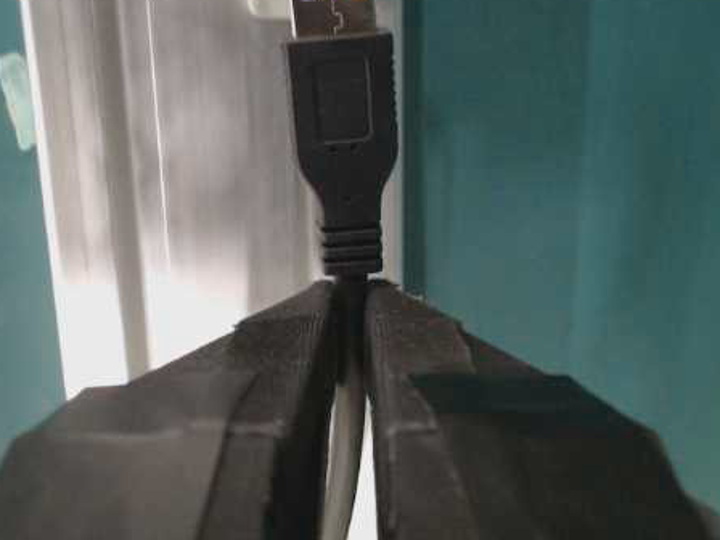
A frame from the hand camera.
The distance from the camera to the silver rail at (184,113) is 0.170 metres.
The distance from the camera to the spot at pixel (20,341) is 0.203 metres.
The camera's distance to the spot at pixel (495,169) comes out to 0.211 metres.
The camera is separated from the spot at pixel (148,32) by 0.165 metres.
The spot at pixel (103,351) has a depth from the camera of 0.184 metres.
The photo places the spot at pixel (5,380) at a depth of 0.205 metres.
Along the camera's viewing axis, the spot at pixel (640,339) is 0.231 metres out.
